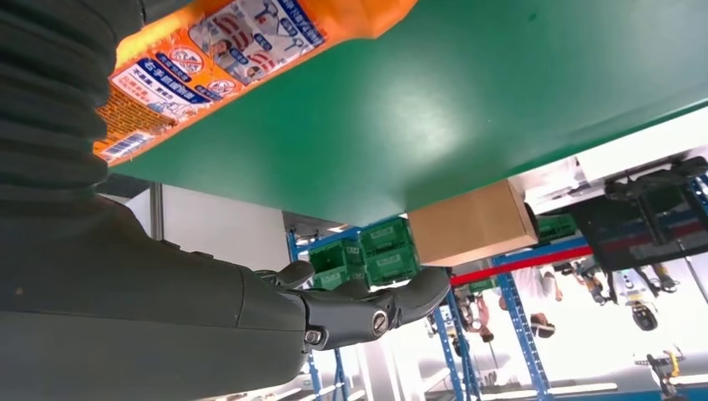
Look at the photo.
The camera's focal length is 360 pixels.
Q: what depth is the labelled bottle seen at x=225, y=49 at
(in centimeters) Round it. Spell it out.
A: Seventeen centimetres.
